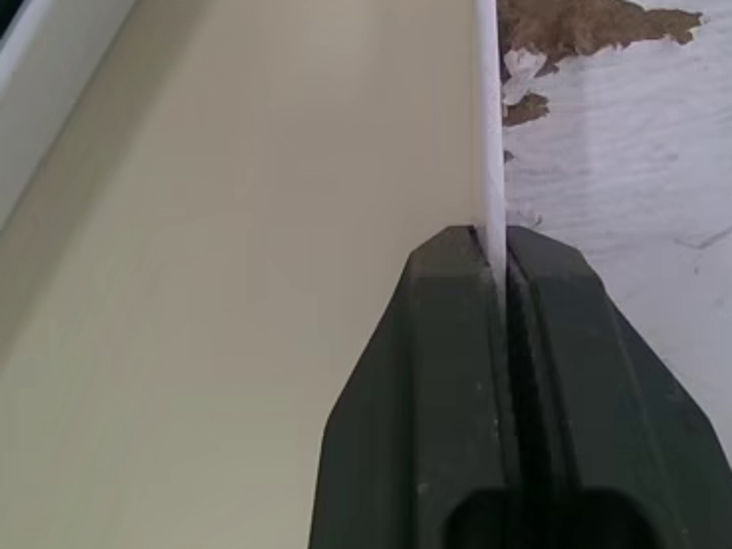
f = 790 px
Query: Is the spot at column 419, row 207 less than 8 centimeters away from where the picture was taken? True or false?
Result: False.
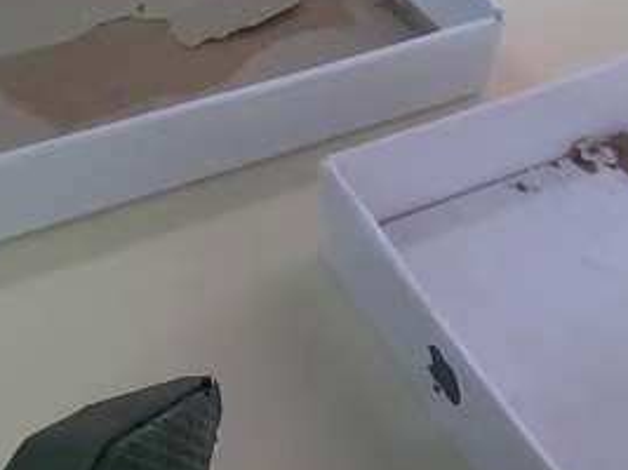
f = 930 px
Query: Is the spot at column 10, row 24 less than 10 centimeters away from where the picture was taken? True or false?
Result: False.
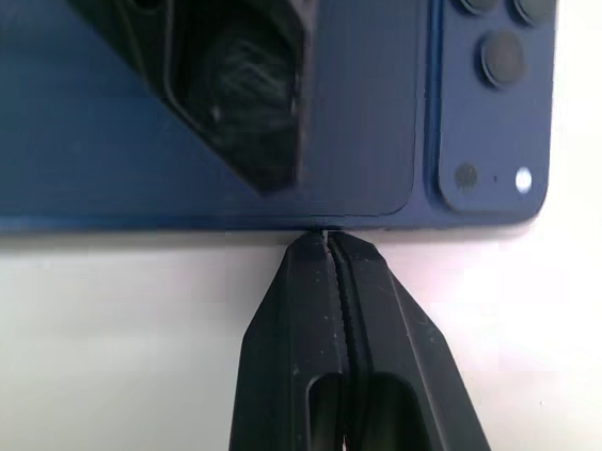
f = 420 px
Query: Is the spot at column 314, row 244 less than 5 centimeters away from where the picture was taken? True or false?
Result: False.
